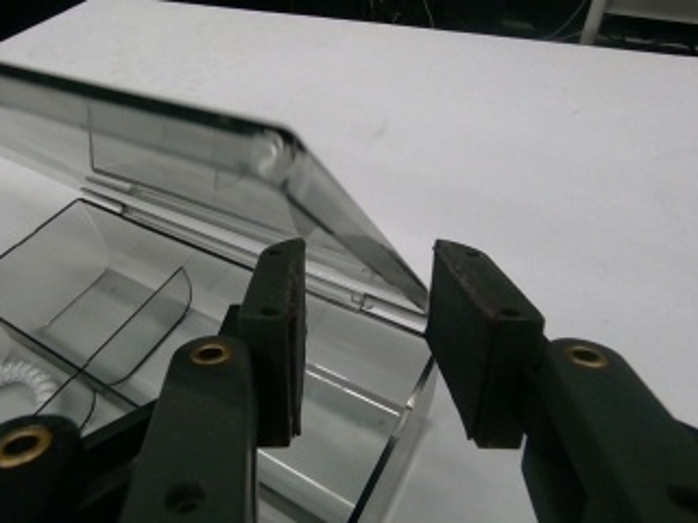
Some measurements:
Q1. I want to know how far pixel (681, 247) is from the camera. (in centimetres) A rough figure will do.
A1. 23

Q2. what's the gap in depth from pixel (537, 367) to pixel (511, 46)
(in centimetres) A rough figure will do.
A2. 31

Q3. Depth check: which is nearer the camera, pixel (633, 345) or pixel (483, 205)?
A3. pixel (633, 345)

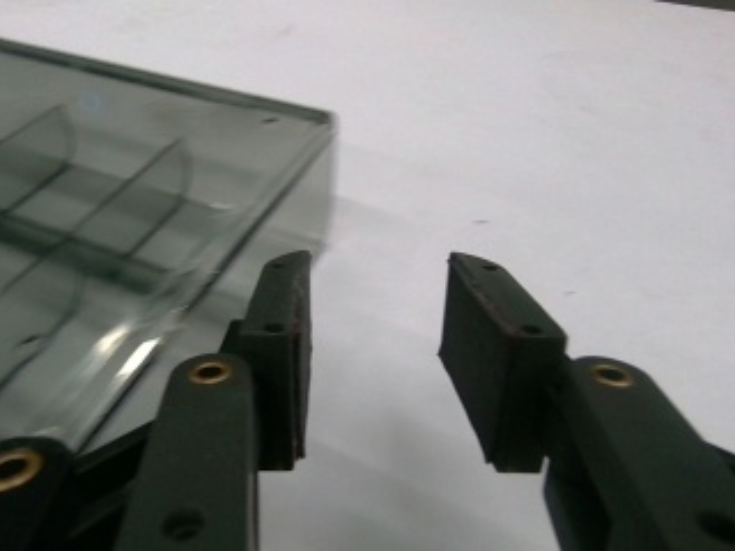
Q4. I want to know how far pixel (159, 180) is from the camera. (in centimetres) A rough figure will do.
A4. 20

